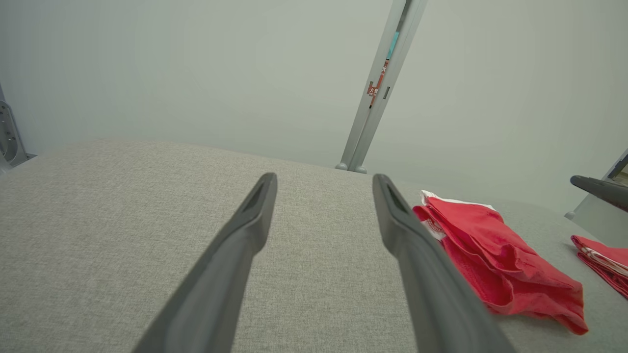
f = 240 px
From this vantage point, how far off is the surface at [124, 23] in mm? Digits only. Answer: 551
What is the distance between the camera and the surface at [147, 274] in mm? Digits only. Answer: 196
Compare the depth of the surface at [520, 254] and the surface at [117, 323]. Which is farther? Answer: surface at [520, 254]
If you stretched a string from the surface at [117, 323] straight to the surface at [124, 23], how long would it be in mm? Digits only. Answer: 679
